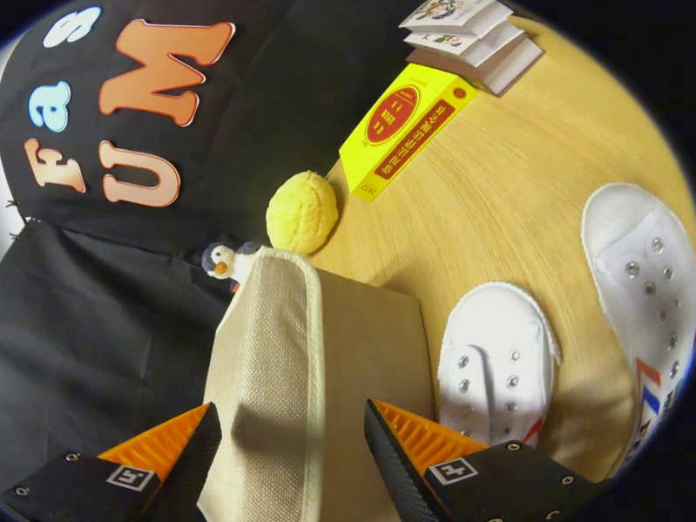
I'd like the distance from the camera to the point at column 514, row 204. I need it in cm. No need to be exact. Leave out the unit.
22

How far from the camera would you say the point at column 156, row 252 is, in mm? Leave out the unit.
993

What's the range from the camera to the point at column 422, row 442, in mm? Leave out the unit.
93

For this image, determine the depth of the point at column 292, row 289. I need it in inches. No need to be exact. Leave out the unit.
8

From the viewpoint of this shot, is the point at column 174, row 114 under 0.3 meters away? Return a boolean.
false

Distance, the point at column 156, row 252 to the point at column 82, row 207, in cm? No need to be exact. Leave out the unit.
40

